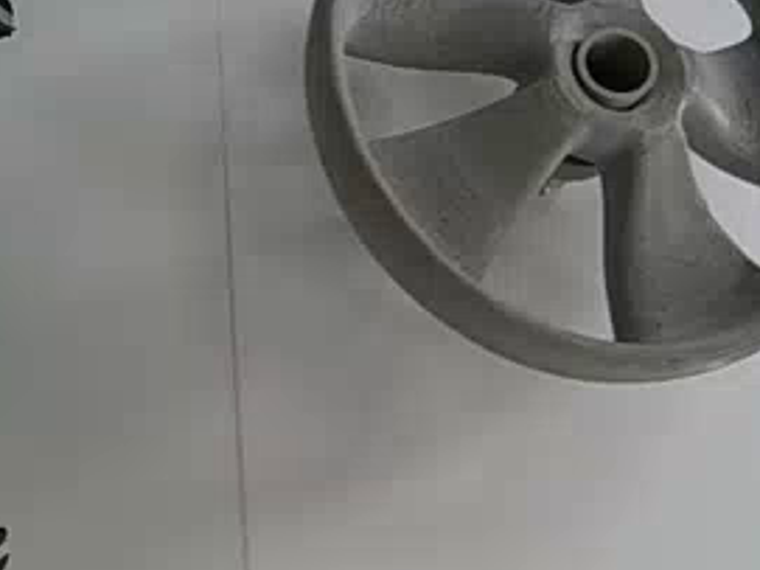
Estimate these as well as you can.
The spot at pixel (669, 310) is 84 mm above the table.
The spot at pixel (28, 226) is 0 mm above the table.
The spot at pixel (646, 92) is 113 mm above the table.
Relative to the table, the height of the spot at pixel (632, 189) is 95 mm.
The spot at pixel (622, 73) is 105 mm above the table.
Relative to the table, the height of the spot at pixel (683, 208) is 90 mm.
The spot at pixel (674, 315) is 84 mm above the table.
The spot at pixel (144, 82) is 0 mm above the table.
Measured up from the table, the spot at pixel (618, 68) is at 105 mm.
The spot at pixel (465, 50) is 98 mm above the table.
